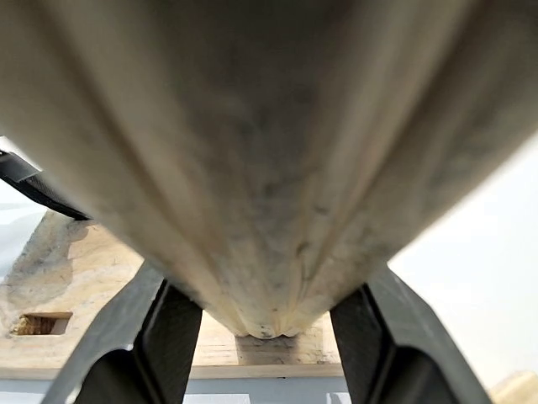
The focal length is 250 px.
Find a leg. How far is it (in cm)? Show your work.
Pixel: (269, 151)
Opposite edges: (42, 169), (496, 169)
Span in the image = 496 − 42 = 454 px
Real span ≈ 8.1 cm
Distance from the camera = focal length × real span / span in the image = 250 × 8.1 / 454 = 4.5 cm
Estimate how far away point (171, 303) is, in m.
0.065
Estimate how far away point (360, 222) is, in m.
0.053
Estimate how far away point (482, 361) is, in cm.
12.0
